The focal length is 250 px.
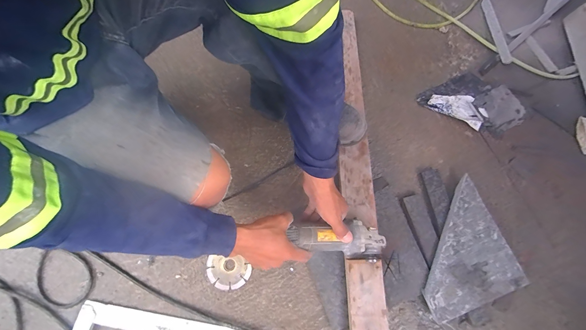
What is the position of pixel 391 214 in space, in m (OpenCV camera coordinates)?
(0.244, 0.123, 0.612)

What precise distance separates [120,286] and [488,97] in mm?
1076

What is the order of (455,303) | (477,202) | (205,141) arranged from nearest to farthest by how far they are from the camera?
(205,141)
(455,303)
(477,202)

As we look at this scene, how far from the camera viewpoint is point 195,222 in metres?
0.369

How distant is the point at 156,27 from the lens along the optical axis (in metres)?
0.352

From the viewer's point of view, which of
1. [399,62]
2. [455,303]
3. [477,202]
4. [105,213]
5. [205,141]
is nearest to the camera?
[105,213]

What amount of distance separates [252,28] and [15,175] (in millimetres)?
280

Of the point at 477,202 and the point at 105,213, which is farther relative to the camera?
the point at 477,202

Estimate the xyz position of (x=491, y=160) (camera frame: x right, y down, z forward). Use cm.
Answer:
(53.6, -1.2, 66.7)

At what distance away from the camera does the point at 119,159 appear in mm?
350

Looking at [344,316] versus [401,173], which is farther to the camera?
[401,173]

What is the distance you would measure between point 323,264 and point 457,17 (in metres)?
0.866

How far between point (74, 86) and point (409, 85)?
2.495 ft

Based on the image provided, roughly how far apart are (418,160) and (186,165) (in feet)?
1.893

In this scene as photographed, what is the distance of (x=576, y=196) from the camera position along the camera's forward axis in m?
0.633

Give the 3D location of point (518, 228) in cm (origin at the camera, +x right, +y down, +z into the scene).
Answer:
(57.0, 15.9, 62.3)

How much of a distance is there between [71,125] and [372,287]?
610mm

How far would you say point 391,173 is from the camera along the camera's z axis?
665mm

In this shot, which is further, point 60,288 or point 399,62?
point 399,62

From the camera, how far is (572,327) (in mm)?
562

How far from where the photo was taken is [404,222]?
2.000 feet

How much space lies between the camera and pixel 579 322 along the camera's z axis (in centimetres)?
56.6

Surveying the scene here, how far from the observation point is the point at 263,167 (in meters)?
0.659
